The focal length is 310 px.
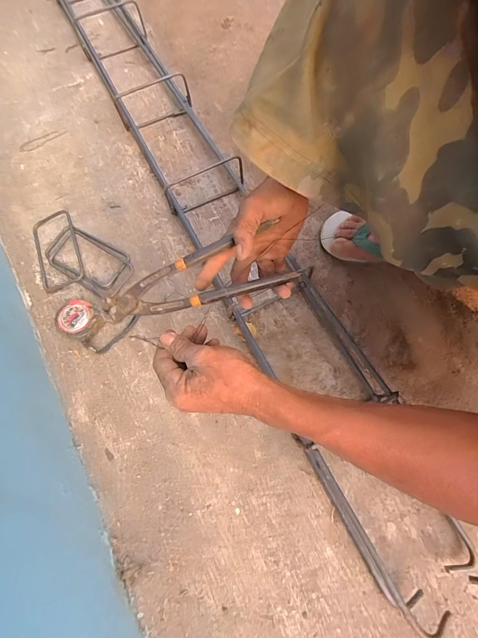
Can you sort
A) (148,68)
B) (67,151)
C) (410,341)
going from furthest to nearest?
1. (148,68)
2. (67,151)
3. (410,341)

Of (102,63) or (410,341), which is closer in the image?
(410,341)

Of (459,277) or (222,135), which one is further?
(222,135)

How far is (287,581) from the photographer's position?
1.390ft

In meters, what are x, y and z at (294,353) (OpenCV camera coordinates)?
(0.093, 0.058, 0.525)

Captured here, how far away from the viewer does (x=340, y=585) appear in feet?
1.387

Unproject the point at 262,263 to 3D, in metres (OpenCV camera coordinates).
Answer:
(0.028, -0.066, 0.374)

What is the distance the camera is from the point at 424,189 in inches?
9.25

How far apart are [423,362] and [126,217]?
59.1 cm

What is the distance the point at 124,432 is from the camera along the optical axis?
0.486m

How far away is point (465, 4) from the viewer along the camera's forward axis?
6.27 inches

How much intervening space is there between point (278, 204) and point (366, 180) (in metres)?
0.094

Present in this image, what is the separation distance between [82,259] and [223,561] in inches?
21.24

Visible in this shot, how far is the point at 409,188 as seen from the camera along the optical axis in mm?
236

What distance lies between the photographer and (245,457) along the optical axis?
18.69 inches

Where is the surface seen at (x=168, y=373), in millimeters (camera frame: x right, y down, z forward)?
(-67, 52, 299)

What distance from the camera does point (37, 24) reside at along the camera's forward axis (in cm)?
78.8

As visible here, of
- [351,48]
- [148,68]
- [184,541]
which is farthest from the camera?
[148,68]

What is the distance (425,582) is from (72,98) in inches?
42.96

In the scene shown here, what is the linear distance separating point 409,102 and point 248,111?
103 millimetres

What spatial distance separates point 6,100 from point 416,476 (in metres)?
1.005

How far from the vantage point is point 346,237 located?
0.535 m

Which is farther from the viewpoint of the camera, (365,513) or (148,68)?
(148,68)
